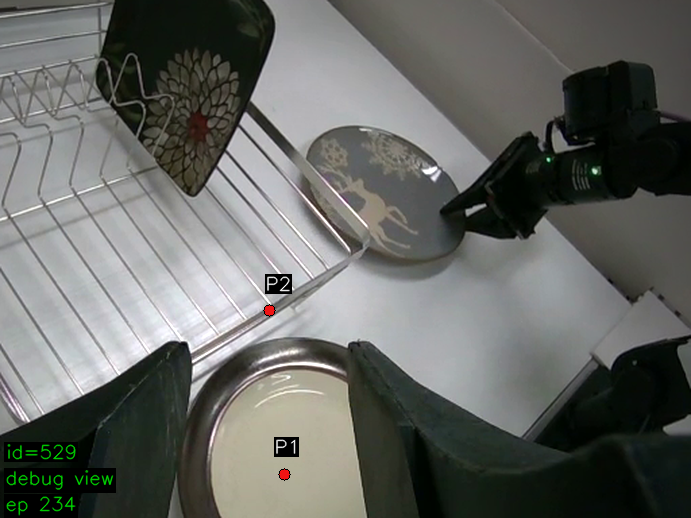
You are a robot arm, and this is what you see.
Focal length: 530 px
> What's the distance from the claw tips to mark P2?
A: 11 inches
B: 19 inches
A
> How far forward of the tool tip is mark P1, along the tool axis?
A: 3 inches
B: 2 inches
A
